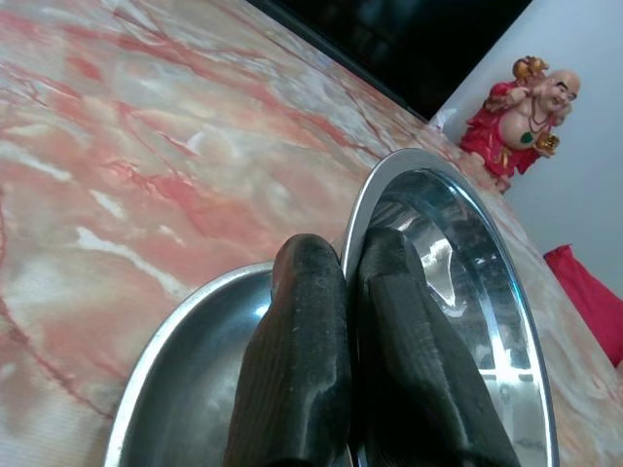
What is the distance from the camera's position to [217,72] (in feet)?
1.36

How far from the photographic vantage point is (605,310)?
0.92 metres

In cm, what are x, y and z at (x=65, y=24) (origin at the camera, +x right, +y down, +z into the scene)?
(-20.0, -16.8, 31.4)

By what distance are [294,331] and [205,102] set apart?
0.33 m

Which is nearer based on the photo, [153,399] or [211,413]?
[153,399]

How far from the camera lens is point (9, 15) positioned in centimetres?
28.1

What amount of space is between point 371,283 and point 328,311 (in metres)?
0.01

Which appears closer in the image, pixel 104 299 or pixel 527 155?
pixel 104 299

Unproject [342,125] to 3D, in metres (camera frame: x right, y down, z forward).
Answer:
(0.034, -0.141, 0.515)

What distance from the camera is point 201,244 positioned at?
0.23 m

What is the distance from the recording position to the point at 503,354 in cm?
19.3

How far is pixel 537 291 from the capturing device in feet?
1.66

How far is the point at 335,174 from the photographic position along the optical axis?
397mm

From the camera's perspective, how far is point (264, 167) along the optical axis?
12.94 inches

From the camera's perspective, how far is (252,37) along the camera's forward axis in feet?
1.88

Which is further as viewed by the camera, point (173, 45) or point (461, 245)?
point (173, 45)

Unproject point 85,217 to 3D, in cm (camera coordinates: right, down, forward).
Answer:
(-11.6, -0.8, 19.8)

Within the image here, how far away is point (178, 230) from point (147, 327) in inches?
2.66

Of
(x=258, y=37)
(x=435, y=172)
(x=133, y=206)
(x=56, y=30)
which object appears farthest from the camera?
(x=258, y=37)

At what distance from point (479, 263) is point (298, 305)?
15.0 centimetres

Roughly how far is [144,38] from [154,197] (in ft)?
0.75

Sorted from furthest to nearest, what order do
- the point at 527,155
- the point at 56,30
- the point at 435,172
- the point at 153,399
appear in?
1. the point at 527,155
2. the point at 56,30
3. the point at 435,172
4. the point at 153,399

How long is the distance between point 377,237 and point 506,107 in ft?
4.71
